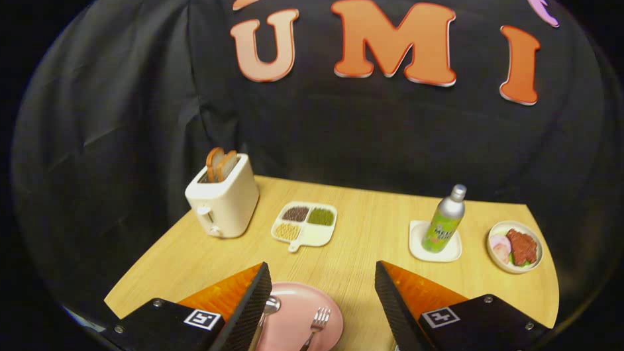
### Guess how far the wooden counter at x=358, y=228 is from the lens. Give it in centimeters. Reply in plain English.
53.7cm from the camera.

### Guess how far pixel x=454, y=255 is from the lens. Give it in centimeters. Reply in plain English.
38.9cm from the camera.

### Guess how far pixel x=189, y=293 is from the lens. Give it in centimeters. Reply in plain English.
36.0cm from the camera.

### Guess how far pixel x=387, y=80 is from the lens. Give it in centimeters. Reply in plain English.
51.3cm from the camera.

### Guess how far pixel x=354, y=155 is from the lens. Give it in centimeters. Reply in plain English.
70.2cm from the camera.

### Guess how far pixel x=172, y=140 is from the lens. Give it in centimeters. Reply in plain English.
77.0cm from the camera.

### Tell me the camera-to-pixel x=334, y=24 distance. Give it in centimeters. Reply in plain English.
46.7cm, roughly.

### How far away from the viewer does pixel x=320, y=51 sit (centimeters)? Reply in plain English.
It's 53.6cm away.

